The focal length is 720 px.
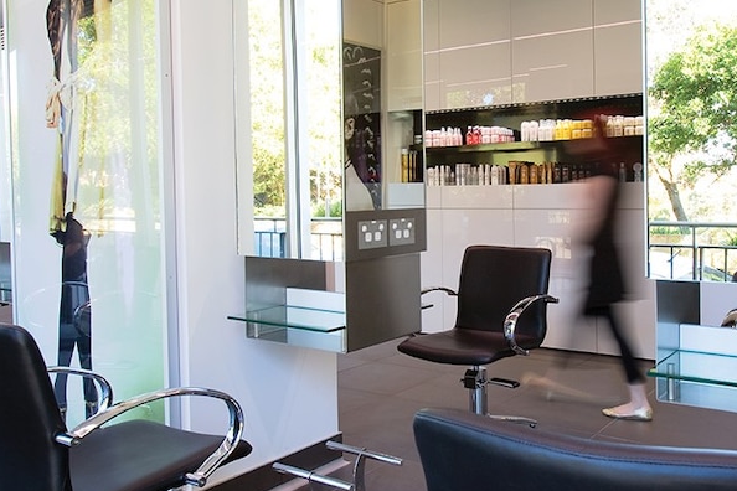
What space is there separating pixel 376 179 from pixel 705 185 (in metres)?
1.27

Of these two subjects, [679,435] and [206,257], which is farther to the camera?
[679,435]

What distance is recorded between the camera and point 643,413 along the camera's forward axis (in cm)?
383

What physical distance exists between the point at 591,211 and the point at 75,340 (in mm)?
3304

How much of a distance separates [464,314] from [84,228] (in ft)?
6.05

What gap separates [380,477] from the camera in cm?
311

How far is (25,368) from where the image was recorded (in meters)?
1.65

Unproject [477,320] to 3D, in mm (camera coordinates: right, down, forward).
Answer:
(559, 384, 3663)

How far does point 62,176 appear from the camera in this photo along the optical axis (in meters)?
2.98

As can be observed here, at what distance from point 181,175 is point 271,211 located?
39 centimetres

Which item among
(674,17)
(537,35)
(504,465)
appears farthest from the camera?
(537,35)

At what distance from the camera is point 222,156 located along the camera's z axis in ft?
8.99

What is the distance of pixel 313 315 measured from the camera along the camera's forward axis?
9.37ft

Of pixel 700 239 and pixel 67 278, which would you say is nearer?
pixel 700 239

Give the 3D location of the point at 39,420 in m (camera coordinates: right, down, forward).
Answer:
(-0.73, 0.39, 1.66)

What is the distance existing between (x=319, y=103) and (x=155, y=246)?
2.60 feet

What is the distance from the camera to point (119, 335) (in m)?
2.84

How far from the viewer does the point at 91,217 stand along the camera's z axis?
114 inches

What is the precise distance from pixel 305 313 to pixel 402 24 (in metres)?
1.19

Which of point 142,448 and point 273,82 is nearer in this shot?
point 142,448

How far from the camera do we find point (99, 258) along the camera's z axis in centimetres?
288

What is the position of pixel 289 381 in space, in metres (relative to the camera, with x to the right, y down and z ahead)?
(-0.32, 0.56, 3.00)

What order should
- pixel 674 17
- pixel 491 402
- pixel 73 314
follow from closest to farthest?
pixel 674 17
pixel 73 314
pixel 491 402
